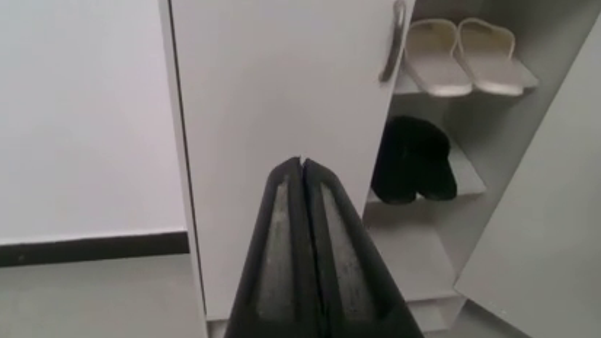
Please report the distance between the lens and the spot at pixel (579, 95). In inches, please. Maybe 27.0 inches.
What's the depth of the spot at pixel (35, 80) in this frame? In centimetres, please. The spot at pixel (35, 80) sits about 82.0 centimetres away.
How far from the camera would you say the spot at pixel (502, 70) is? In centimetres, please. Somewhere near 74.3 centimetres.
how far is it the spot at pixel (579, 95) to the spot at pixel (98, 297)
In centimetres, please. 101.8 centimetres or so.
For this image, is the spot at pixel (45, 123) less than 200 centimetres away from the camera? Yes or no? yes
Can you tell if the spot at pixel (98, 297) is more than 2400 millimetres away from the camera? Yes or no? no
